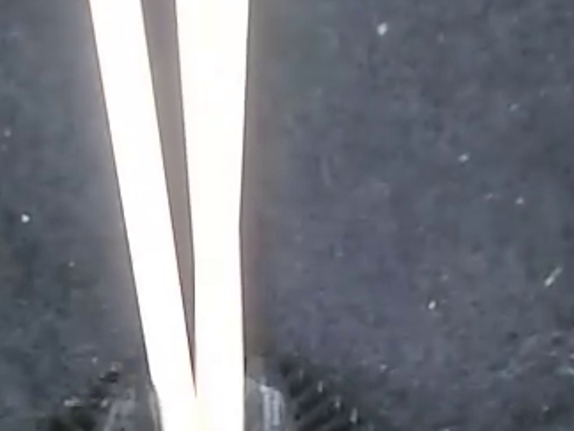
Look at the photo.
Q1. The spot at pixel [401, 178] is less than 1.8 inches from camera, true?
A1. Nope

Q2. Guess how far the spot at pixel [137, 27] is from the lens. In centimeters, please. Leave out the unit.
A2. 10.3

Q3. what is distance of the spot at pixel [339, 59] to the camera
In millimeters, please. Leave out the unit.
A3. 105

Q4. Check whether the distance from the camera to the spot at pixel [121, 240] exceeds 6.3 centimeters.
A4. Yep

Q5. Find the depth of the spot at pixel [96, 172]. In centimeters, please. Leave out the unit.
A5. 11.2

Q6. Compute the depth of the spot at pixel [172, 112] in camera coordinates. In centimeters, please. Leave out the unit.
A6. 10.8

